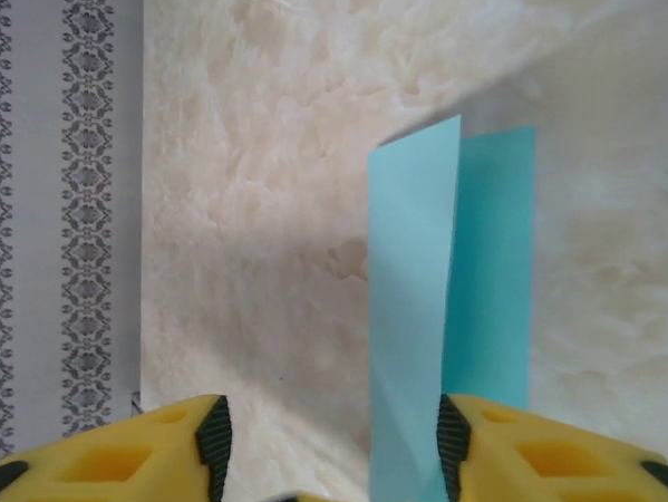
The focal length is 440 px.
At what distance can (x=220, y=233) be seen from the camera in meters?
0.448

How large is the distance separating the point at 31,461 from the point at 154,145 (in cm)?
63.3

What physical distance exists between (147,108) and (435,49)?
56.3 centimetres

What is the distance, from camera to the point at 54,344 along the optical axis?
0.673 metres

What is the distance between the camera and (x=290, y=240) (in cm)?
34.0

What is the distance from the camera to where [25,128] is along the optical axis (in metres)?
0.642

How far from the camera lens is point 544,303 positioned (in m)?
0.183

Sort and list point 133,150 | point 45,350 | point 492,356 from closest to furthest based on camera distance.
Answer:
1. point 492,356
2. point 45,350
3. point 133,150

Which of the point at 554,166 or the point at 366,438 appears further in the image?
the point at 366,438

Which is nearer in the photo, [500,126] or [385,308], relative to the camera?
[500,126]

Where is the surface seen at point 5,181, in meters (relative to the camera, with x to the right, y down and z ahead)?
(-0.479, -0.101, 0.629)

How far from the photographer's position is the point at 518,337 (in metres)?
0.193

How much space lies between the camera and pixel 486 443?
69 mm

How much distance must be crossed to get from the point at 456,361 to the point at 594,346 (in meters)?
0.067

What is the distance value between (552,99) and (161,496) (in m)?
0.191

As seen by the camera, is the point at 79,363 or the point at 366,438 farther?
the point at 79,363

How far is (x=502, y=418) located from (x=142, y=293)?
703 mm

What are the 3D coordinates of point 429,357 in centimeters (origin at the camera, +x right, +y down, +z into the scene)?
(5.1, 5.6, 23.2)

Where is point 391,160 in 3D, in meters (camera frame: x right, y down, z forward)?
(0.033, -0.052, 0.252)

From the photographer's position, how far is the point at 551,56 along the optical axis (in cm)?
17.9

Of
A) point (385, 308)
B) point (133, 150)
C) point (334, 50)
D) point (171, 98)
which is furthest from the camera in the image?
point (133, 150)

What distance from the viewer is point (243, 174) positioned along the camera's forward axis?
0.403 metres

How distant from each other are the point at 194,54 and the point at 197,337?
0.326 metres
